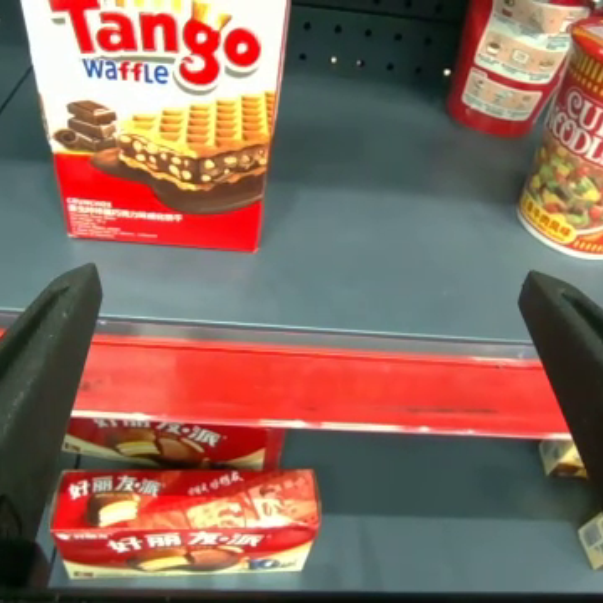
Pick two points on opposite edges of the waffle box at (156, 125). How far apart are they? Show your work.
True size ≈ 10.3 cm
Opposite edges: (46, 125), (273, 125)
Size in the image = 273 - 46 = 227 px
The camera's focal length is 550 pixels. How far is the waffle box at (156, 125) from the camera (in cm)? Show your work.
Depth = focal length * true size / size in the image = 550 * 10.3 / 227 = 25.0 cm
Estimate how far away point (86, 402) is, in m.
0.260
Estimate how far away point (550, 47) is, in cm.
37.9
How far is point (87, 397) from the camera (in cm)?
25.8
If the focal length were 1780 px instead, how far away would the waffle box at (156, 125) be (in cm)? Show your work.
Depth = focal length * true size / size in the image = 1780 * 10.3 / 227 = 80.8 cm
